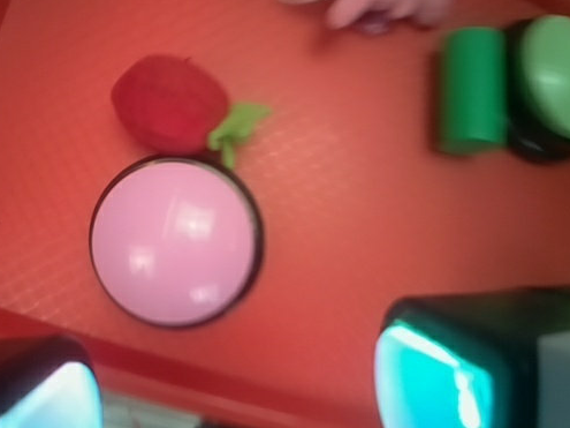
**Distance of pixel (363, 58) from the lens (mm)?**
About 218 millimetres from the camera.

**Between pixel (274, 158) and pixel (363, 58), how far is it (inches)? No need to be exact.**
Approximately 3 inches.

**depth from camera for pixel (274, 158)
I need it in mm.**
Close to 204 millimetres.

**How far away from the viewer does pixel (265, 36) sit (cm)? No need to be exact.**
Around 21 centimetres.

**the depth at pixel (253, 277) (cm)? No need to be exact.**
Looks like 18 centimetres.

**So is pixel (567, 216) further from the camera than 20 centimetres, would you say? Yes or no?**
yes

